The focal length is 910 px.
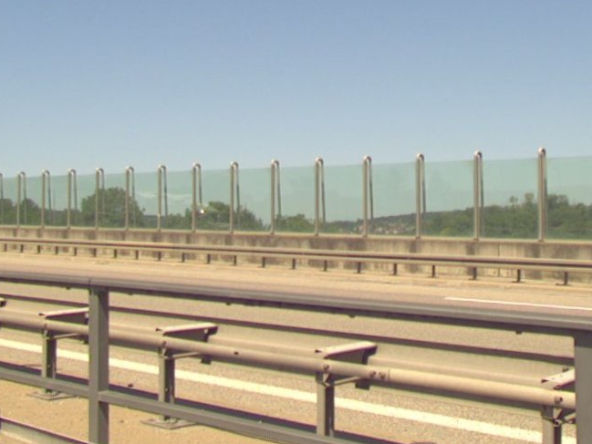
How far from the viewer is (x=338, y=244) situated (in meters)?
29.3

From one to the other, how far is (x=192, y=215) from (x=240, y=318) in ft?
64.0

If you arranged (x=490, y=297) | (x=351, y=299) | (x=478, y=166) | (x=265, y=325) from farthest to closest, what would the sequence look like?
(x=478, y=166) > (x=490, y=297) > (x=351, y=299) > (x=265, y=325)

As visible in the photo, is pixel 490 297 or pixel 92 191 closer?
pixel 490 297

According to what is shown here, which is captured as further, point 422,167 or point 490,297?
point 422,167

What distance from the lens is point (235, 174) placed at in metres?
32.8

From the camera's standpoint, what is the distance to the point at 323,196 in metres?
30.3

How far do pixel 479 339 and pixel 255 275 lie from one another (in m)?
17.3

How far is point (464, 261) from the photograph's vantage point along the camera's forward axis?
25.0m

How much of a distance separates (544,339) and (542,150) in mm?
13493

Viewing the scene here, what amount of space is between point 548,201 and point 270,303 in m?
10.5

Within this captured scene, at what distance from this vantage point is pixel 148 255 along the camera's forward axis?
117ft

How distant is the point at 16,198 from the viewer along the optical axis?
41.9 m

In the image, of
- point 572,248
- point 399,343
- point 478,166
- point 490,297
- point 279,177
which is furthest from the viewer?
point 279,177

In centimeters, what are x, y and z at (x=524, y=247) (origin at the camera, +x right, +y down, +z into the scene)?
(628, 68, 2509)

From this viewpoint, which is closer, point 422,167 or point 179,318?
point 179,318

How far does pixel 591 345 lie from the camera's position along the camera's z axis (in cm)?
1188

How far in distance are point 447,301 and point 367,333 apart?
727 centimetres

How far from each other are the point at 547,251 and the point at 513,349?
14.3 meters

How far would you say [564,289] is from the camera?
75.8 ft

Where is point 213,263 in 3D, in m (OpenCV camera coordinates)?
(-3.00, 1.44, 33.17)

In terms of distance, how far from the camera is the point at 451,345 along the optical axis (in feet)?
37.9

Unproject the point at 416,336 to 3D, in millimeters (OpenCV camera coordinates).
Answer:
(1640, 1522, 12511)
